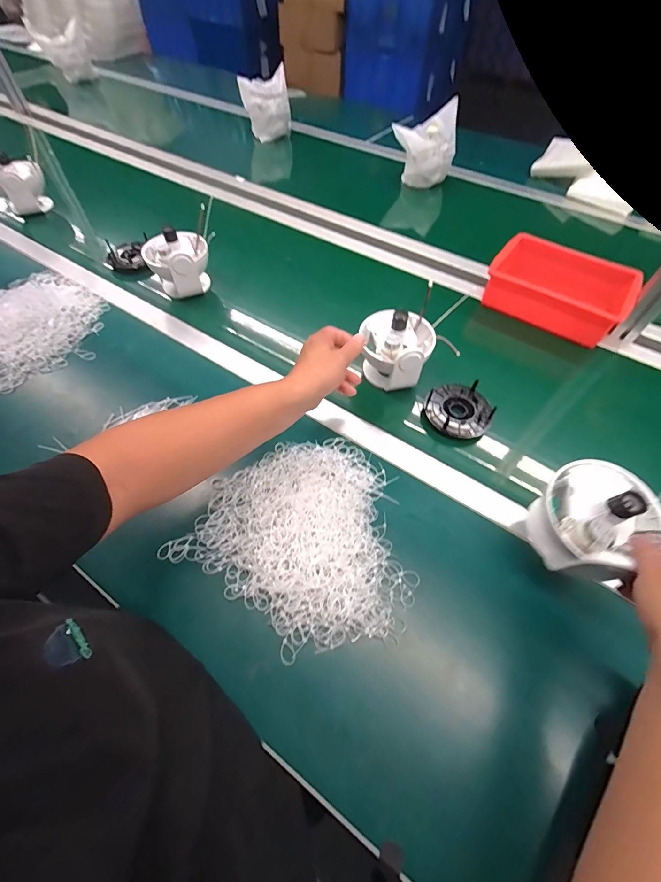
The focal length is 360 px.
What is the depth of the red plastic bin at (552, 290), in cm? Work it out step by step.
Edges: (488, 266), (630, 312)
Physical size ≈ 28.8 cm
Size in the image = √((630 − 488)² + (312 − 266)²) = 149 px
Depth = focal length × physical size / size in the image = 360 × 28.8 / 149 = 69.6 cm
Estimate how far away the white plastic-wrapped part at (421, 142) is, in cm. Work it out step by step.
Edges: (457, 96), (403, 184)
Physical size ≈ 27.3 cm
Size in the image = √((457 − 403)² + (184 − 96)²) = 103 px
Depth = focal length × physical size / size in the image = 360 × 27.3 / 103 = 95.4 cm
